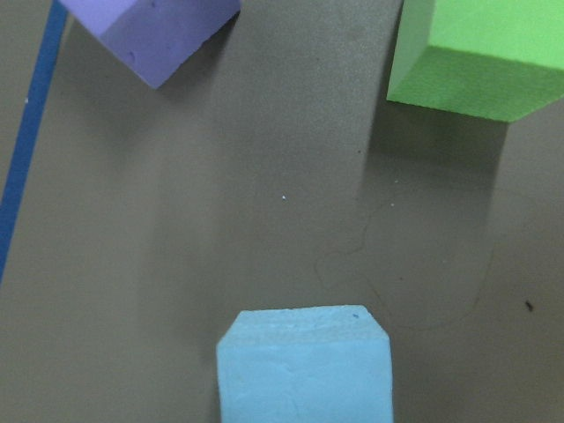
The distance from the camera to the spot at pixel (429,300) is 0.194m.
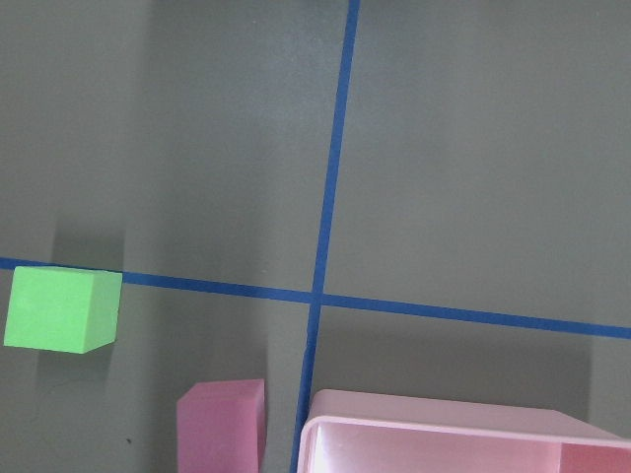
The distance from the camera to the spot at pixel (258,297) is 0.412m.
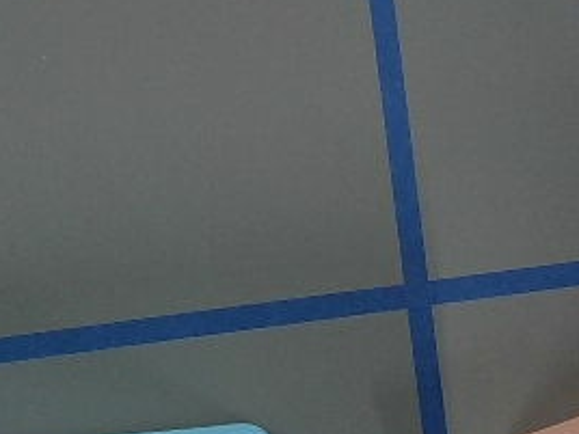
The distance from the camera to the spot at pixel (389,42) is 0.408m.
